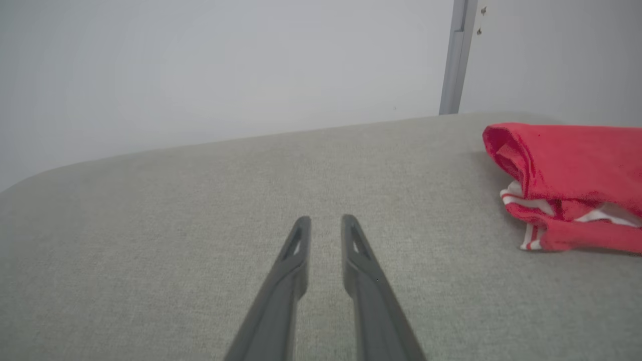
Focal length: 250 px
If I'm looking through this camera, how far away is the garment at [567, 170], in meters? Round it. ~0.20 m
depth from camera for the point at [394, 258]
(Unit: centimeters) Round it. ~20 cm
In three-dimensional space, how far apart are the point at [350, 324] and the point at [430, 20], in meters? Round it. ~0.55 m
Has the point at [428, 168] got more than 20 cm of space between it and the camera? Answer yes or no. yes
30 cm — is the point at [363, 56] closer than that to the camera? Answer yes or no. no
